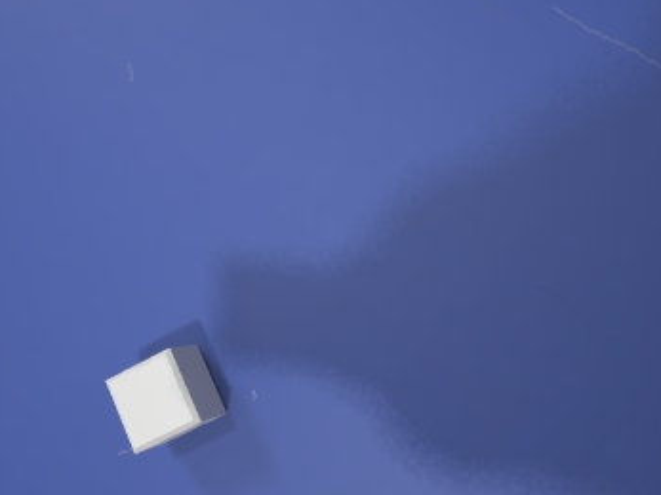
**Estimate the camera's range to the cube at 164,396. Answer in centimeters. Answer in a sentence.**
The depth of the cube at 164,396 is 22.9cm.

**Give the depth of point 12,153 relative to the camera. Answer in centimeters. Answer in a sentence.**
Along the camera's viewing axis, point 12,153 is 27.2cm out.

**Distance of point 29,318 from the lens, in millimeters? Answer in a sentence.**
The z-distance from the camera to point 29,318 is 267mm.

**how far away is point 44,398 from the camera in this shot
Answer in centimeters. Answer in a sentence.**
Point 44,398 is at a depth of 26.3cm.

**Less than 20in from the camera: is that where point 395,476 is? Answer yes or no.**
yes

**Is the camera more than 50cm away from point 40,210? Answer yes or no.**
no

